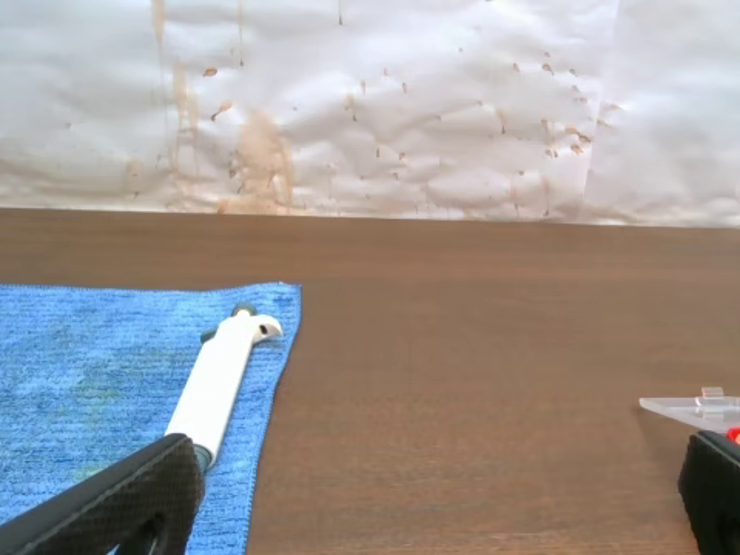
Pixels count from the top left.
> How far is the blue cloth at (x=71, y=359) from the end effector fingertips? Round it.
around 14 inches
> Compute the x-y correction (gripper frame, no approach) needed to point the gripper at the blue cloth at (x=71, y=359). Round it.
left by 11 inches, down by 5 inches
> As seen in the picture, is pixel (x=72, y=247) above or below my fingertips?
above
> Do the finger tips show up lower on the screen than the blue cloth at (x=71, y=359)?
yes
